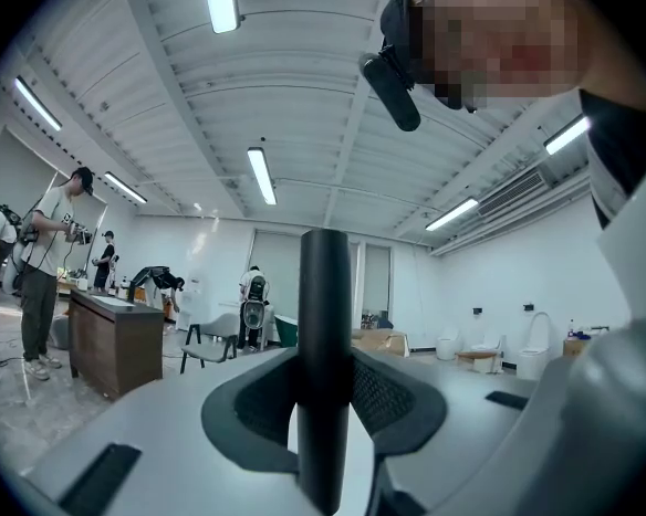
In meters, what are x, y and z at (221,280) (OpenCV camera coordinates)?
(-2.280, 0.483, 3.418)

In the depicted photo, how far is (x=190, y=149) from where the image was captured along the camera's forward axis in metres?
1.951

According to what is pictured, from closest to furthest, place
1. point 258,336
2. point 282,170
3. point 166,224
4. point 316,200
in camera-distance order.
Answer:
point 282,170 < point 258,336 < point 316,200 < point 166,224

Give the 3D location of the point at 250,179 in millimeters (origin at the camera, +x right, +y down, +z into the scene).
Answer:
(-1122, -1236, 2379)

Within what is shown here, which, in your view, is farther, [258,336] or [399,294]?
[399,294]

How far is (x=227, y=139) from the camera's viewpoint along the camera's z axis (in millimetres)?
1871

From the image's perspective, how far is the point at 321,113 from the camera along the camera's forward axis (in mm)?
1554

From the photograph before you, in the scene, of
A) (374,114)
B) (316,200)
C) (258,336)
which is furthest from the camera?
(316,200)

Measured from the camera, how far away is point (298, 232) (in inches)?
157.05

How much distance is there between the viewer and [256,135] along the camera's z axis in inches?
72.48

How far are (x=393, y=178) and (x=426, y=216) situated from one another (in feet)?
2.845

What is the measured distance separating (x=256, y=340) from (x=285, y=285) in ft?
4.600

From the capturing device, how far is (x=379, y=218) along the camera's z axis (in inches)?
141.16

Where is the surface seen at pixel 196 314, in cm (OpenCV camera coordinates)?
(-280.4, 122.5, 306.7)

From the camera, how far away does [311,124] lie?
1.698 m

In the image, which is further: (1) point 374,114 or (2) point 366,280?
(2) point 366,280

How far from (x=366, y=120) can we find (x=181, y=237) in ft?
15.419

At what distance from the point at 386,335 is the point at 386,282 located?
6.638ft

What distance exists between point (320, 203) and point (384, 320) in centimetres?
281.0

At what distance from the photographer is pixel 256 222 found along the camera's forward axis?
390.8 cm

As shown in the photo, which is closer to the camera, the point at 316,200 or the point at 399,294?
the point at 316,200

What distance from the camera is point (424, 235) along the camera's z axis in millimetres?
3943

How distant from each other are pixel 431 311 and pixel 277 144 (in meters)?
4.803
